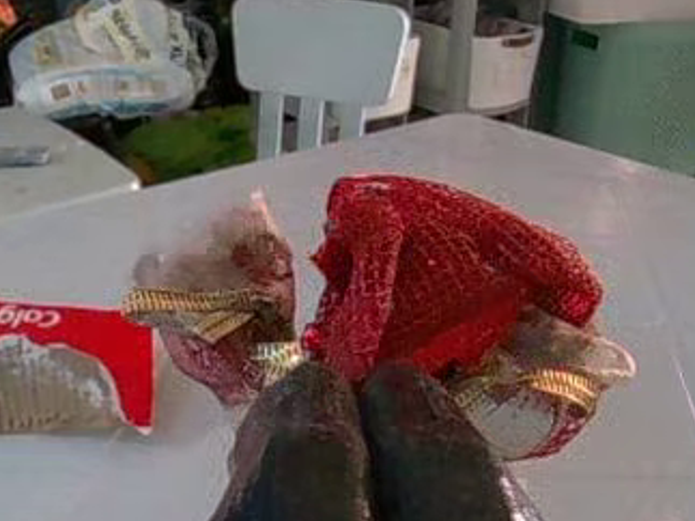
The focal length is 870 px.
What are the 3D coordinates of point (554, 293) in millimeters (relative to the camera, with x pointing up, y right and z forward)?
(-5, 28, 126)

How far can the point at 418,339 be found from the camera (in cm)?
12.0

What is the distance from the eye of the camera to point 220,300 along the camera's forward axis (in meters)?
0.133

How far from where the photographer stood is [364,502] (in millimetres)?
68

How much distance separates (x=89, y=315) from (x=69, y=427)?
0.044 m

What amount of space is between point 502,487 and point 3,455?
11.11 inches

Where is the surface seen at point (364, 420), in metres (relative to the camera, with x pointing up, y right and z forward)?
(-0.016, 0.001, 0.085)

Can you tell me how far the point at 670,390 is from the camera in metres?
0.388

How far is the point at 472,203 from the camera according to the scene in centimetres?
12.4

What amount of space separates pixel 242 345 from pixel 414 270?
0.029 metres

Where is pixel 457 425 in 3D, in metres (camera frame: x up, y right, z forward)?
(-0.015, 0.010, 0.081)

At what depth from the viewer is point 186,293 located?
5.21 inches

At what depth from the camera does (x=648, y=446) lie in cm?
34.9

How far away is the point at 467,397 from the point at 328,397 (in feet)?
0.131

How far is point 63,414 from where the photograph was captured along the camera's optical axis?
32.0 centimetres

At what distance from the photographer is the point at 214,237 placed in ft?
0.455
